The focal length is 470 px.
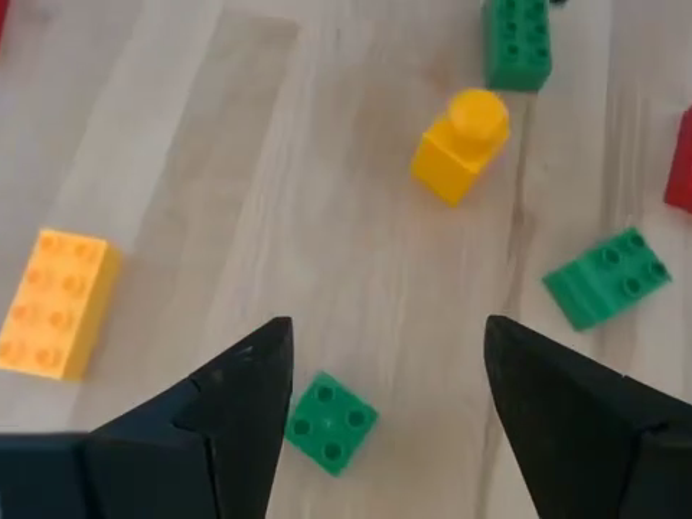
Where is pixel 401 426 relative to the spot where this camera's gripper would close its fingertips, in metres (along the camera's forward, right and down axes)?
(0.110, 0.016, 0.059)

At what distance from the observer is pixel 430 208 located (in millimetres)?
253

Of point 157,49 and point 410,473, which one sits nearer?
point 410,473

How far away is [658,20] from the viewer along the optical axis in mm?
300

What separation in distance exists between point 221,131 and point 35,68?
115 millimetres

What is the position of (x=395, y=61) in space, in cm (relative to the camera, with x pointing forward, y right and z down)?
(27.9, 3.0, -11.8)

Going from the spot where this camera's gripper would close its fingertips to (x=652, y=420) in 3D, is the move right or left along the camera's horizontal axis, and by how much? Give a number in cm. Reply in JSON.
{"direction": "right", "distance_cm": 3.0}

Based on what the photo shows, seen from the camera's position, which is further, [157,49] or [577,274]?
[157,49]

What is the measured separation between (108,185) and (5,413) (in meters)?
0.119

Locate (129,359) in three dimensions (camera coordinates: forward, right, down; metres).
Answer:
(0.221, -0.104, 0.048)

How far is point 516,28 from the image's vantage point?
265 mm

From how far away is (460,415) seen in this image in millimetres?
222

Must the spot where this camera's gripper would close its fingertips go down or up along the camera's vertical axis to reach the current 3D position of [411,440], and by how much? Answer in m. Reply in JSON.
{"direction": "down", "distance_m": 0.065}

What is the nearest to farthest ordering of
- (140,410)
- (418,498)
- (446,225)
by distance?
1. (140,410)
2. (418,498)
3. (446,225)

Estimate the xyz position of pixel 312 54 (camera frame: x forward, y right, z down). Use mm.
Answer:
(277, -20, -122)

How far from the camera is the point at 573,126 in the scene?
0.273 meters

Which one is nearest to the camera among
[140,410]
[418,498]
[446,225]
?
[140,410]

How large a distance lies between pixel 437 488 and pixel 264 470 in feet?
0.508

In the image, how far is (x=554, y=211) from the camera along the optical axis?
25.6 centimetres

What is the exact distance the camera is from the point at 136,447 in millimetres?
44

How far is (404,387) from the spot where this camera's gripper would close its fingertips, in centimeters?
12.4

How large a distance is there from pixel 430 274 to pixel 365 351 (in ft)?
0.171

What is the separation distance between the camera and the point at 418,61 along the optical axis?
0.280 metres

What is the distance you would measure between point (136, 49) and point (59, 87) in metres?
0.048

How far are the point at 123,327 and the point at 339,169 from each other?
0.137 metres

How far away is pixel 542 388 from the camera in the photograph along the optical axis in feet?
0.261

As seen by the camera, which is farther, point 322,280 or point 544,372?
point 322,280
